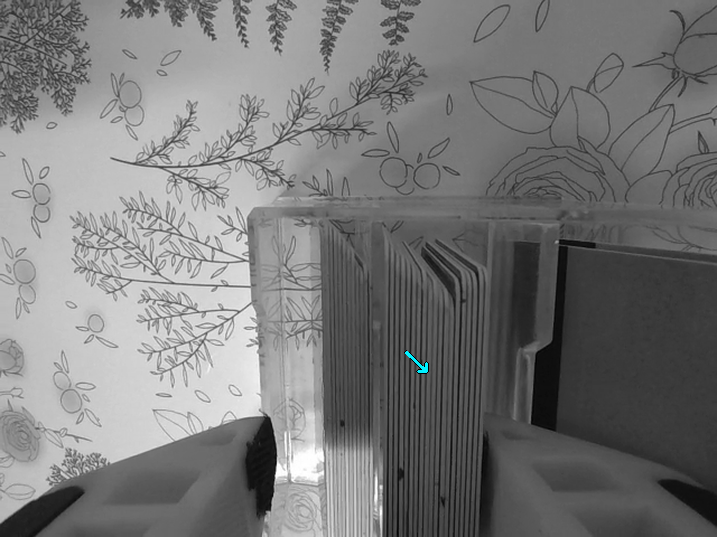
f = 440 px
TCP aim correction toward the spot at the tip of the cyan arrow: Right by 0.9 cm and up by 2.7 cm
